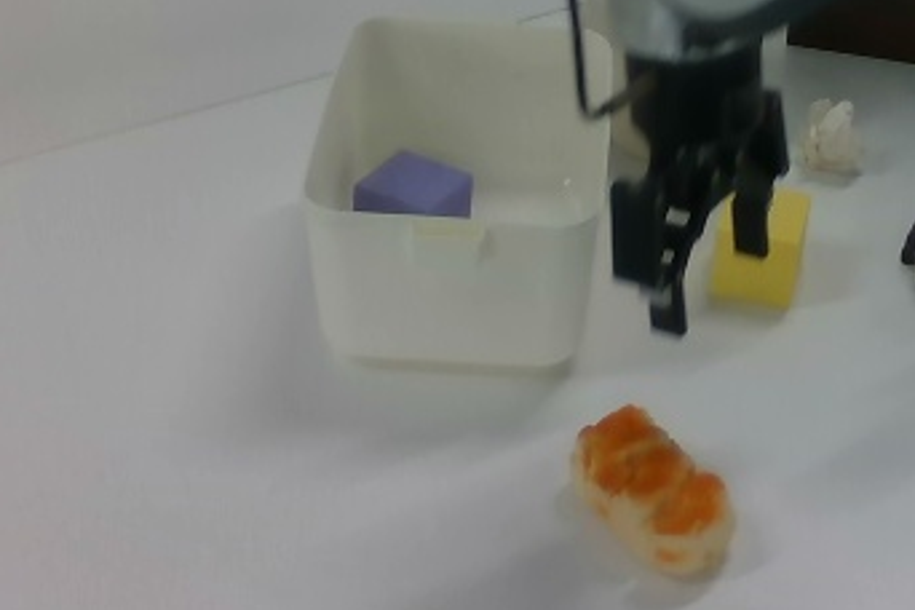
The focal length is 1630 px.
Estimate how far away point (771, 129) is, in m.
0.955
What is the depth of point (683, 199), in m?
0.888
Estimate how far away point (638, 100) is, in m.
0.875
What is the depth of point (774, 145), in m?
0.961
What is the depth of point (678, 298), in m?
0.899
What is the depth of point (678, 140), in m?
0.867
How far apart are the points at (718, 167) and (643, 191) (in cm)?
5.5
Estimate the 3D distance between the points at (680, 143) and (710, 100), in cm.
3.0
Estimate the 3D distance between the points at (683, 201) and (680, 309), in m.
0.061
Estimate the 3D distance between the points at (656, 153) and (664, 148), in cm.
0.7
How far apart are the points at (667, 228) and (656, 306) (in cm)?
4.5
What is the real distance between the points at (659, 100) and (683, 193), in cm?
5.7
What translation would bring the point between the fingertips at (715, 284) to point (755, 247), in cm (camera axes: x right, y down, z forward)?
2.4, -1.9, 3.0
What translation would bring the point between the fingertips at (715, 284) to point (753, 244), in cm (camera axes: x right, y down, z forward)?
2.3, -2.1, 3.0
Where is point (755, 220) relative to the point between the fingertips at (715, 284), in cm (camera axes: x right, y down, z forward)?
2.4, -3.6, 2.1
